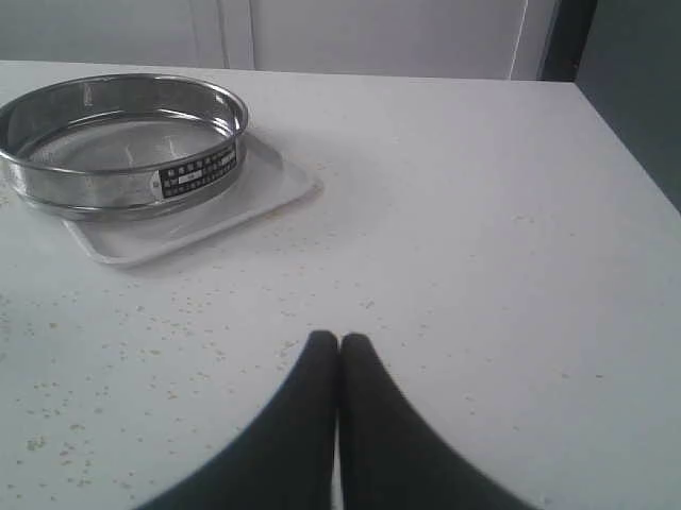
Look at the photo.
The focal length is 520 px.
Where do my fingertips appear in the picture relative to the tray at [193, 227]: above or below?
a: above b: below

b

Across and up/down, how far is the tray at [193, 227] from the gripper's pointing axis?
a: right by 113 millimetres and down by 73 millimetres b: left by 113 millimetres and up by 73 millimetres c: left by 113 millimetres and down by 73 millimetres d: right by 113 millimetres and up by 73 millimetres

c

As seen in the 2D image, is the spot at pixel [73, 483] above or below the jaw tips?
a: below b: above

a

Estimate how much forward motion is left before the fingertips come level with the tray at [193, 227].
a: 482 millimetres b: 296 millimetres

b

